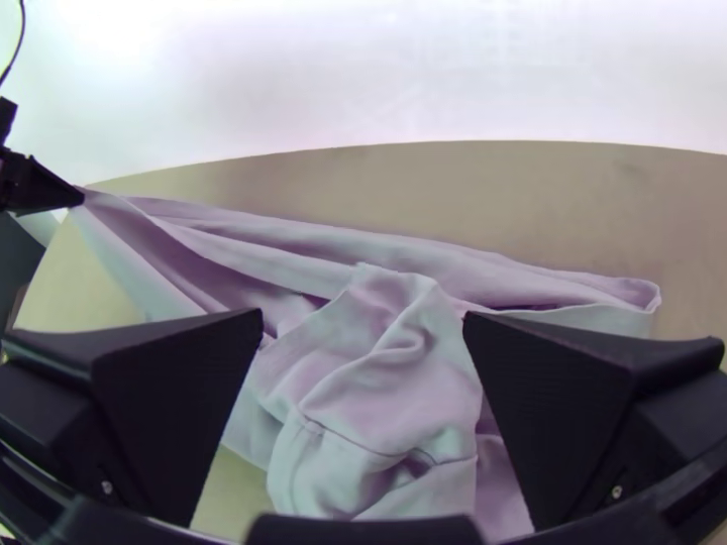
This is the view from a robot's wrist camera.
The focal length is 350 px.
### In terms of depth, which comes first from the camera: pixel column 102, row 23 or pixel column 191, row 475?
pixel column 191, row 475

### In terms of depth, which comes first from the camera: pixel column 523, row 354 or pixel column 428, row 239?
pixel column 523, row 354

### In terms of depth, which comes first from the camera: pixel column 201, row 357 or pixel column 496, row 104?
pixel column 201, row 357

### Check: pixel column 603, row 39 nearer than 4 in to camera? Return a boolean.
false

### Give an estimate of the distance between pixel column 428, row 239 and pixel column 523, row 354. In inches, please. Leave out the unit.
8.3

